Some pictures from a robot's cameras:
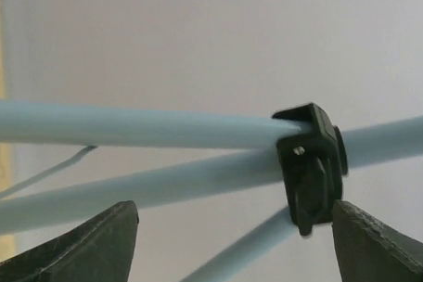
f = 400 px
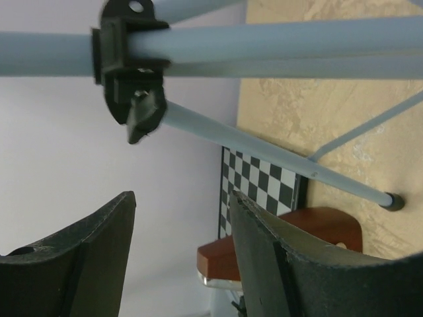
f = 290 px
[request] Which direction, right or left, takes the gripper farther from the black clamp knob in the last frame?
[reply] Right.
